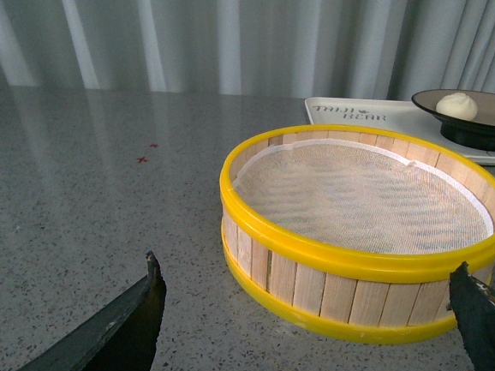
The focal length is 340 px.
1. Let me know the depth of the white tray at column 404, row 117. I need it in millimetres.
642 mm
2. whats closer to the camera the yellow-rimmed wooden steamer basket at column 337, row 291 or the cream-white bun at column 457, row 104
The yellow-rimmed wooden steamer basket
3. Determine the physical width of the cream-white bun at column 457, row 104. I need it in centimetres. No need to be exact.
5 cm
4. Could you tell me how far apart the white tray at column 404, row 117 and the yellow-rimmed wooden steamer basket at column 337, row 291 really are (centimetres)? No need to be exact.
54 cm
